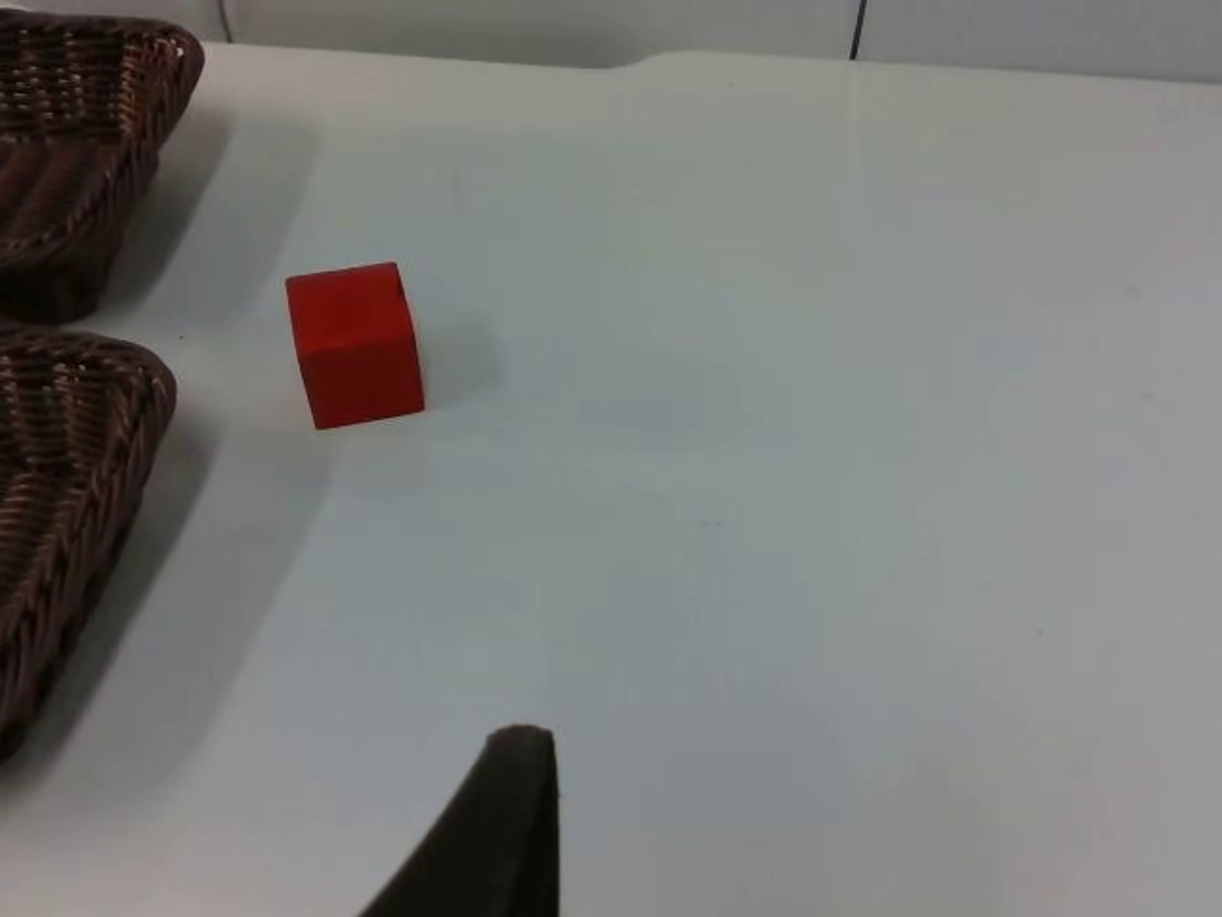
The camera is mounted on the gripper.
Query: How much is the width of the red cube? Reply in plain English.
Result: Just about 4.9 centimeters.
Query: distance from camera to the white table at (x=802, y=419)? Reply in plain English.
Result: Its depth is about 52.5 centimeters.
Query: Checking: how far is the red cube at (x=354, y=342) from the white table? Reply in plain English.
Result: Estimated: 20.0 centimeters.
